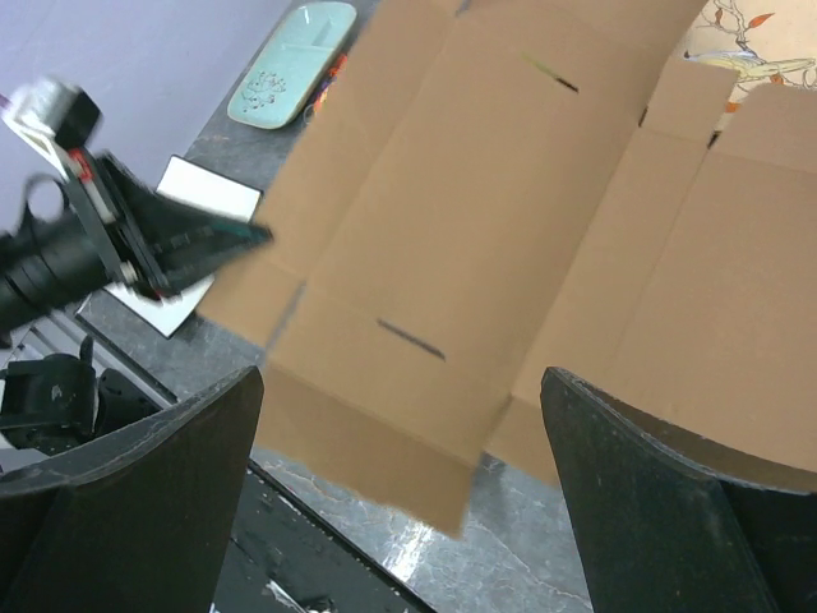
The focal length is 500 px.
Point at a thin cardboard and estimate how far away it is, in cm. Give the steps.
Position in the image: (487, 217)
Edge pixels: (232, 266), (803, 266)
Apparent size = 803 - 232 = 571 px
Real size: about 40.7 cm
Distance = focal length * real size / apparent size = 500 * 40.7 / 571 = 35.6 cm
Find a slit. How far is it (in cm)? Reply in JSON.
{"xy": [392, 328], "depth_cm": 36.8}
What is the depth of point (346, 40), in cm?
69.2
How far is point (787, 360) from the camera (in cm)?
33.6
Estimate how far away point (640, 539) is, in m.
0.09
